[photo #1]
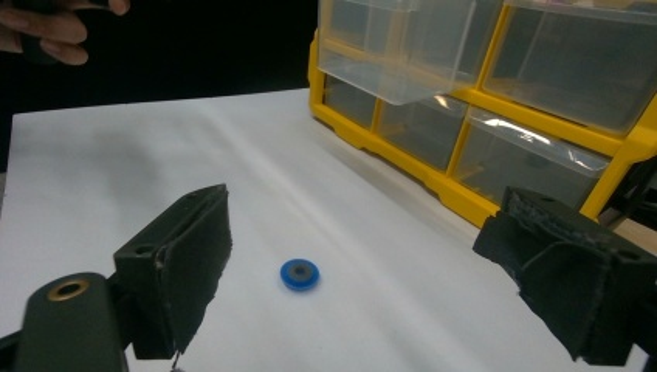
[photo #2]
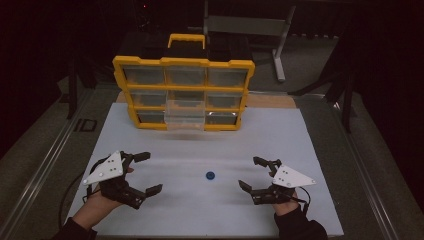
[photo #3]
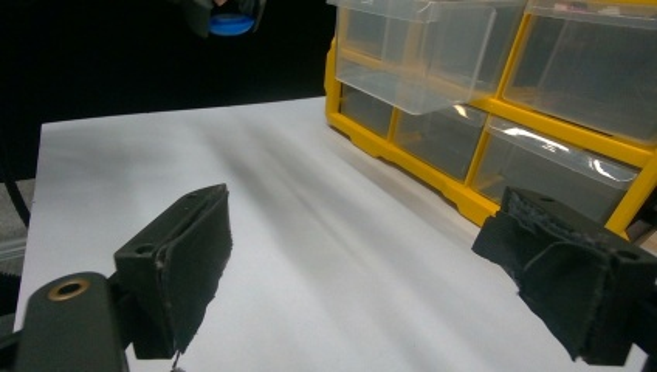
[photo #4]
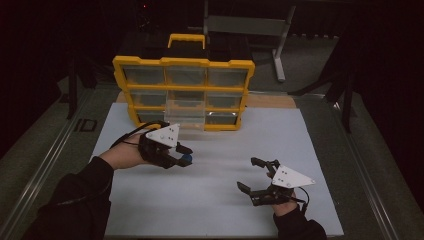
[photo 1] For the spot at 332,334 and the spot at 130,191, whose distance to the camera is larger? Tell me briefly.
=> The spot at 130,191 is farther.
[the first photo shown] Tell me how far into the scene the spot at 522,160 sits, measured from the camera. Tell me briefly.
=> It's 29.3 centimetres away.
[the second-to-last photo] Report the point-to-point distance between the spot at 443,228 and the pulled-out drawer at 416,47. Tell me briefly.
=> Close to 17.6 centimetres.
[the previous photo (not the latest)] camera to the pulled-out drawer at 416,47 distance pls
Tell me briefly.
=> The camera is 24.7 centimetres from the pulled-out drawer at 416,47.
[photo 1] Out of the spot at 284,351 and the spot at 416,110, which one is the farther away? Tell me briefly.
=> The spot at 416,110.
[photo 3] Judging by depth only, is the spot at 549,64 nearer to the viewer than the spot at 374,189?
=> yes
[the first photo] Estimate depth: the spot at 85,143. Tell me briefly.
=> Close to 39.3 centimetres.
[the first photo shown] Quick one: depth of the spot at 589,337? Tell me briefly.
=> Roughly 6.7 centimetres from the viewpoint.
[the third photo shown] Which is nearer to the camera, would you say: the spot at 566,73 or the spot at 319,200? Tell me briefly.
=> Going with the spot at 566,73.
